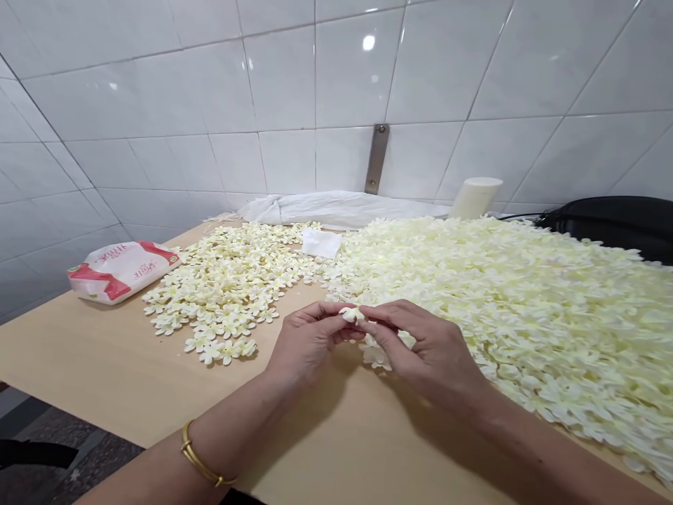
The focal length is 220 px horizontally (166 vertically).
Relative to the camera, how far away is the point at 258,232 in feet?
1.701

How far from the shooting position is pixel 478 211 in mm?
486

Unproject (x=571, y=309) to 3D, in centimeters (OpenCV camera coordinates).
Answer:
(25.7, 8.4, 28.6)

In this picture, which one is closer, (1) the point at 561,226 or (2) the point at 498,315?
(2) the point at 498,315

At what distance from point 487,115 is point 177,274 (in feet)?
2.267

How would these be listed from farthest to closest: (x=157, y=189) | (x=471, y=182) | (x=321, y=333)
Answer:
(x=157, y=189) → (x=471, y=182) → (x=321, y=333)

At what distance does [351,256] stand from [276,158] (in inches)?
15.82

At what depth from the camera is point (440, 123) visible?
474 mm

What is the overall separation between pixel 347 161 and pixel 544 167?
1.277 ft

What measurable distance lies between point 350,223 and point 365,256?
0.697 feet

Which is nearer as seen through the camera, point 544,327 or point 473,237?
point 544,327

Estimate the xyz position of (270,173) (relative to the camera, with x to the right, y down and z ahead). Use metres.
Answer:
(-0.186, -0.292, 0.595)

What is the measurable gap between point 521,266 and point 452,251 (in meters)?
0.079

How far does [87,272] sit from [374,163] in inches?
24.35

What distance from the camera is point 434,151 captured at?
20.10 inches

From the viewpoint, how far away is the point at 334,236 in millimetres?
443

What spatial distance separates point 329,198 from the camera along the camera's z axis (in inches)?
22.28

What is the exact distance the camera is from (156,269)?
13.70 inches

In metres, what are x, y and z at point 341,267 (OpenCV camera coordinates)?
(0.008, 0.037, 0.405)

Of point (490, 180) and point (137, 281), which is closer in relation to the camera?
point (137, 281)

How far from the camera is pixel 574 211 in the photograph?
0.483 metres

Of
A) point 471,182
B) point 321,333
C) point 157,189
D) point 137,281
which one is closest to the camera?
point 321,333

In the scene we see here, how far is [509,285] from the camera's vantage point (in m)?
0.309
